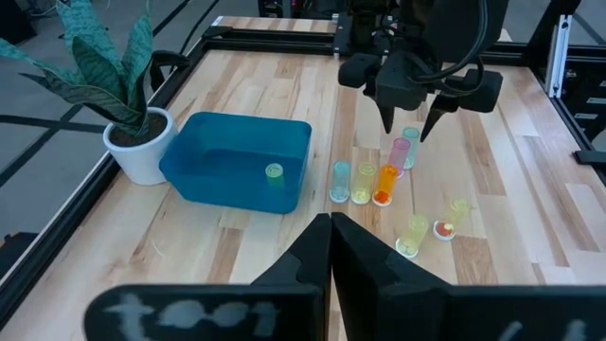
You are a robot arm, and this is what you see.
### Tell me if point 403,87 is beyond 0.17 m from the camera.
Yes

### Compute the depth of point 151,209 in camera coordinates. Reply in plain English.
It's 0.421 m away.

### Distance of point 551,250 relative to point 403,87? Reply in plain English.
Approximately 0.281 m.

### From where this photo was taken, how far away is point 551,250? Reply in plain English.
Somewhere near 0.373 m.

### For point 238,100 and point 360,309, whose distance to the camera is larger? Reply in plain English.
Point 238,100.

### What depth would a depth sensor at the camera report for point 158,230? Reply in plain English.
It's about 0.399 m away.

